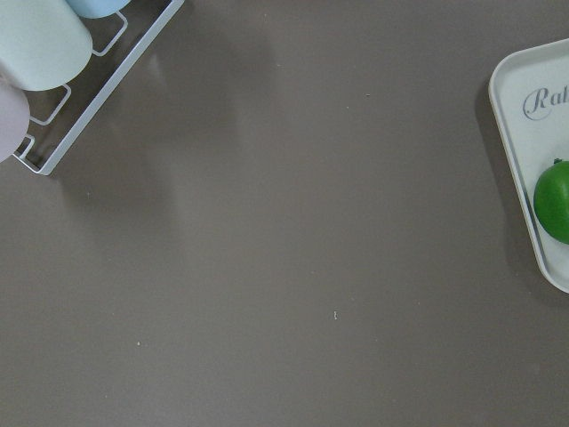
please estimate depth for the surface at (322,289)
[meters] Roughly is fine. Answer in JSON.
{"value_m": 0.38}
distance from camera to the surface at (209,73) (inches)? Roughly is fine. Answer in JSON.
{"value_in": 16}
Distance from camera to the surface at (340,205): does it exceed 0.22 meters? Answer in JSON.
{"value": true}
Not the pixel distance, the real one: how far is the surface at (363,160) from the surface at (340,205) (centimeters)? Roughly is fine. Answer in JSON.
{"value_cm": 5}
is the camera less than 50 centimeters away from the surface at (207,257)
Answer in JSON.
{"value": true}
